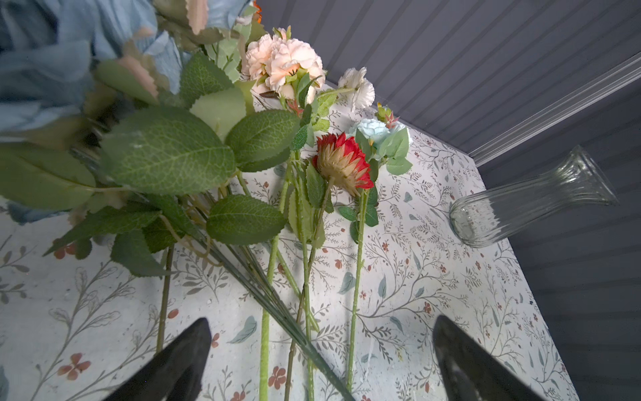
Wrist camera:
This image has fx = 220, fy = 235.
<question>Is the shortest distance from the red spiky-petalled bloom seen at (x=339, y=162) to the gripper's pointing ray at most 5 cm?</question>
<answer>Yes</answer>
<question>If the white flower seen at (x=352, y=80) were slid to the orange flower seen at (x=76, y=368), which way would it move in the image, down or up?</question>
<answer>Down</answer>
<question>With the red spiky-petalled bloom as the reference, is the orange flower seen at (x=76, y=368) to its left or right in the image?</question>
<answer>Left</answer>
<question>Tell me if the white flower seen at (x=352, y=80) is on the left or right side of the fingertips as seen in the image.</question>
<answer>Right</answer>
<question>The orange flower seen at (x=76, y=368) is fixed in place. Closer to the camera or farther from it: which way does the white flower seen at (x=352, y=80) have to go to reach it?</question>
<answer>Closer</answer>
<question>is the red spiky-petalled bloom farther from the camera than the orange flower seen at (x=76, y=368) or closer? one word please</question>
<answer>Farther</answer>
